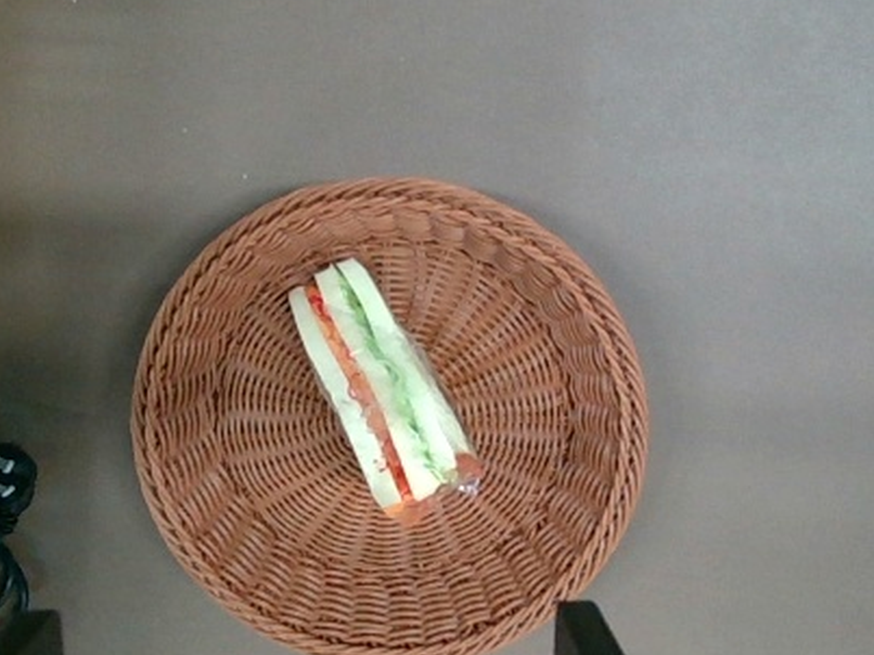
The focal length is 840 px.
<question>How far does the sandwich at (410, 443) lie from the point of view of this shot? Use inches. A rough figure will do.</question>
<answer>Approx. 16 in</answer>
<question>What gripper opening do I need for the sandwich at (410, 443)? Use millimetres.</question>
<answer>Approx. 52 mm</answer>
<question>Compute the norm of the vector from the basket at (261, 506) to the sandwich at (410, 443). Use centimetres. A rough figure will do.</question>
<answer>Approx. 16 cm</answer>
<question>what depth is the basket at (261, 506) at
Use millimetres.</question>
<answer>Approx. 528 mm</answer>
